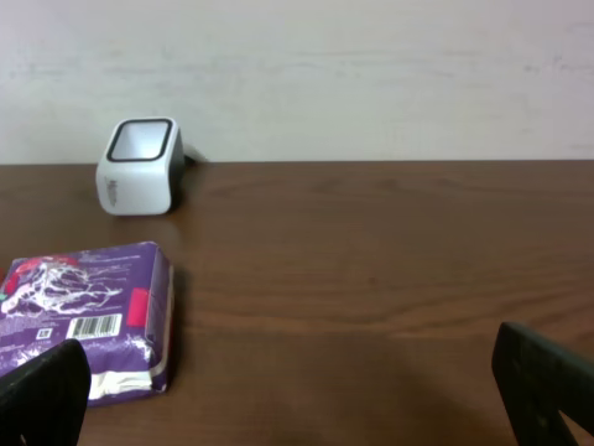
What distance separates the spot at pixel (92, 86) from the camera? Roughly is fine. 572 millimeters
Are the camera and the spot at pixel (123, 218) more than 700 millimeters apart? Write 1 for yes and 0 for no. 0
Which is closest to the camera between the spot at pixel (147, 356) and the spot at pixel (515, 146)? the spot at pixel (147, 356)
